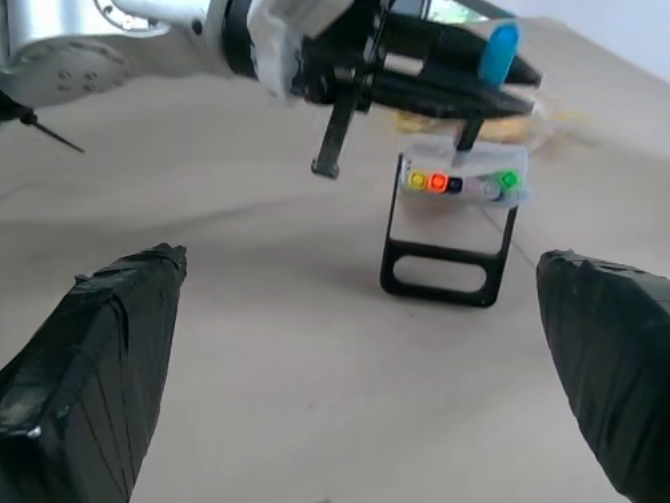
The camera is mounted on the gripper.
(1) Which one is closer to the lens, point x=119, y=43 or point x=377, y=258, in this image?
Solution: Point x=119, y=43.
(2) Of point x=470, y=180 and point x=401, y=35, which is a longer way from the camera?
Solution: Point x=470, y=180.
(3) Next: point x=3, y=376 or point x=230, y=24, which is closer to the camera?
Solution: Point x=3, y=376.
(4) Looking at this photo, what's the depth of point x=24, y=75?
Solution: Around 254 millimeters.
